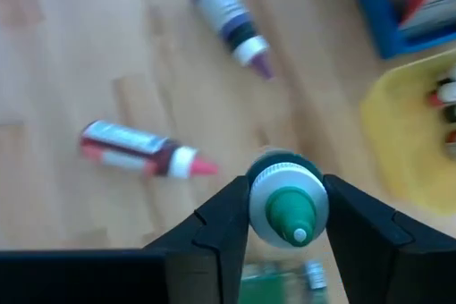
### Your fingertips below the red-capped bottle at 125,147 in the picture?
Yes.

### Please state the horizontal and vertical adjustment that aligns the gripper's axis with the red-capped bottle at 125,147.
The gripper should go 0.129 m left and 0.036 m down.

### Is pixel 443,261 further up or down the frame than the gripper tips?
Pixel 443,261 is further down in the frame.

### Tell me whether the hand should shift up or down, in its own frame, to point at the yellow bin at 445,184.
In the gripper's frame, the vertical direction toward the yellow bin at 445,184 is down.

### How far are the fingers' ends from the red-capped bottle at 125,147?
About 0.191 m.

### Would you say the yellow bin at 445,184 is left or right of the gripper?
That's right.

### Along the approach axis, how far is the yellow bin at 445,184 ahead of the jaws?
About 0.170 m.

